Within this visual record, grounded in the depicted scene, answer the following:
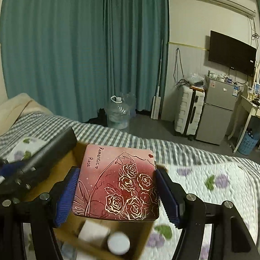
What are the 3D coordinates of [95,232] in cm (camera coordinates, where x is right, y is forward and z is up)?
(-6.3, 20.9, -19.9)

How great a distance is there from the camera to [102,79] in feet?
6.535

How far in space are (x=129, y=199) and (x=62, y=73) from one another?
1432 mm

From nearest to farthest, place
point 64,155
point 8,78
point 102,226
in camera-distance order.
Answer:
point 64,155
point 102,226
point 8,78

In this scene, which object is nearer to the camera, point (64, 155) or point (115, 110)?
point (64, 155)

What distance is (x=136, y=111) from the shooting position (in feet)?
7.402

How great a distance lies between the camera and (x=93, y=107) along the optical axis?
6.325 ft

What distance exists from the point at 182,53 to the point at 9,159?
78.83 inches

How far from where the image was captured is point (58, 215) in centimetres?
6.0

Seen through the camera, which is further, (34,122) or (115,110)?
(115,110)

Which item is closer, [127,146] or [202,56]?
[127,146]

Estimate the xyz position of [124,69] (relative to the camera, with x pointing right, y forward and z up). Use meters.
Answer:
(-0.073, 1.985, 0.914)

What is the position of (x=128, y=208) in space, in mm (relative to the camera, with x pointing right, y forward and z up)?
(0, 89, -56)

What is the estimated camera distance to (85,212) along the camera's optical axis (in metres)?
0.082

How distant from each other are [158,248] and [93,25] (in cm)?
206.7

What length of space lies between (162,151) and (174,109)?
1.701 m

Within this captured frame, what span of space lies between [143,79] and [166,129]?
79.1 centimetres

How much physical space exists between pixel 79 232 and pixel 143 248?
0.158 metres

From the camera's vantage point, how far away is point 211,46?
51.27 inches

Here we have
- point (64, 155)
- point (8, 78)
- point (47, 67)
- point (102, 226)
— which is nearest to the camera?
point (64, 155)

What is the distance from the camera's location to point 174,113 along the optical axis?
200.6cm

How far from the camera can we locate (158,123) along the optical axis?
79.99 inches

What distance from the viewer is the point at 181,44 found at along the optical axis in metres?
1.509
